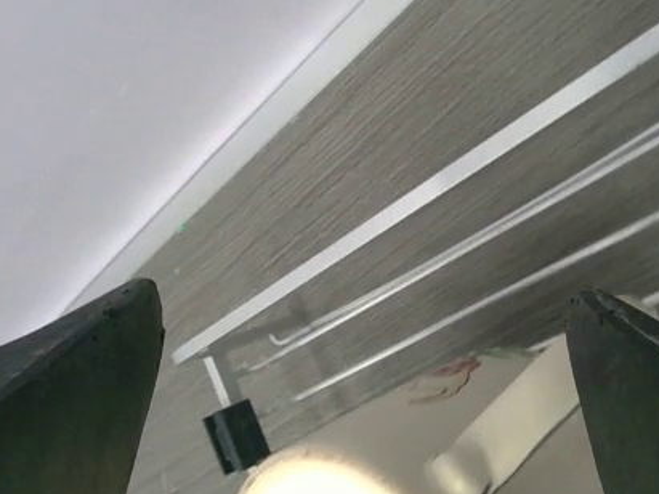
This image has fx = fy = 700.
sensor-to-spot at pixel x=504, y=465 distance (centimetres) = 17.4
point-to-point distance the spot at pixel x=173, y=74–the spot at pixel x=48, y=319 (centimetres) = 33.6
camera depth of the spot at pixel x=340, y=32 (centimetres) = 36.9
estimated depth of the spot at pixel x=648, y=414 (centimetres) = 10.4
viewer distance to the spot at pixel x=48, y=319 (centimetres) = 61.5
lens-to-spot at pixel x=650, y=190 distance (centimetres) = 26.8
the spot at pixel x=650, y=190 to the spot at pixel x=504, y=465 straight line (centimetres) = 14.9
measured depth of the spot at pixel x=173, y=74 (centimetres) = 36.1
